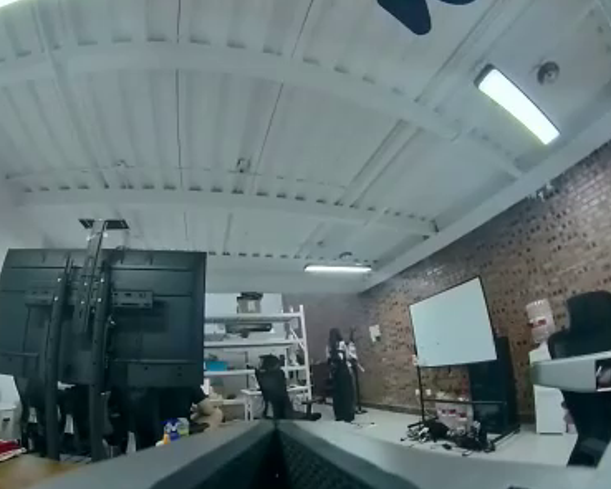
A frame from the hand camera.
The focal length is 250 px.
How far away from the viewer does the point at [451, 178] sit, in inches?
The camera is 122.4 inches from the point at [451, 178].

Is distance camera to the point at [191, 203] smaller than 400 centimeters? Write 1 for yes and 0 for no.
1

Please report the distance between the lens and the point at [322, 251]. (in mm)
It's 4672 millimeters away.

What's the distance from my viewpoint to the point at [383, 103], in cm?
190.0 centimeters, roughly.

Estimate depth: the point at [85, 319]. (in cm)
Roughly 84.9 centimeters.

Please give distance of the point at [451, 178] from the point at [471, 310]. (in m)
I get 1.674 meters.

